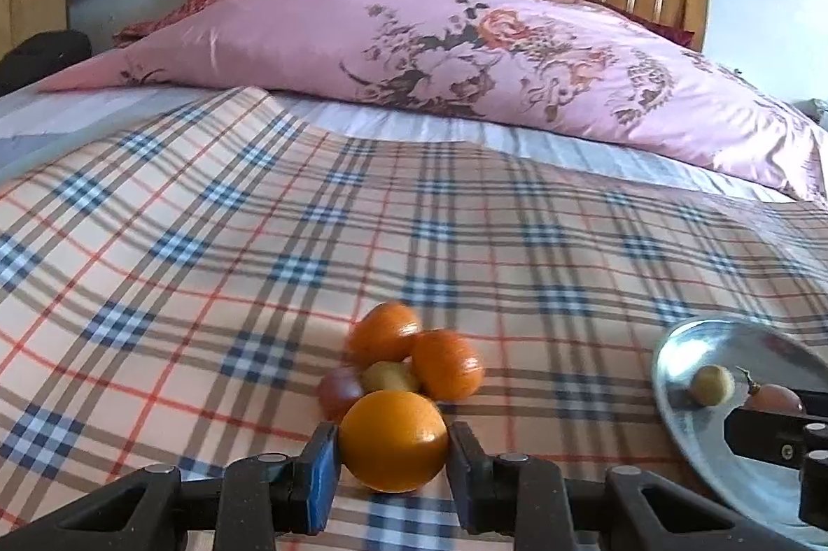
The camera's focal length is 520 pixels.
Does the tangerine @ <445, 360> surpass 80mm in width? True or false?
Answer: false
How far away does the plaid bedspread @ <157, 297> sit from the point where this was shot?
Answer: 336mm
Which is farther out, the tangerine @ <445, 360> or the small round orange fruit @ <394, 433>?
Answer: the tangerine
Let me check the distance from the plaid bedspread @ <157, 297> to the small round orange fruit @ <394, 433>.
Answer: 263mm
